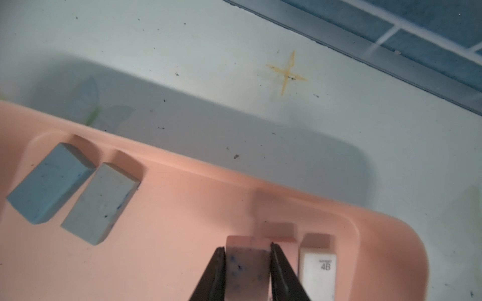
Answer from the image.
Does the blue eraser @ (93,216) sit sideways between the pink eraser @ (248,251) and the image's left edge?
a. yes
b. no
a
So that the arms' paths don't cross, which object should the left-hand arm in the image handle, the pink eraser @ (248,251) or the blue eraser @ (93,216)?
a. the pink eraser
b. the blue eraser
b
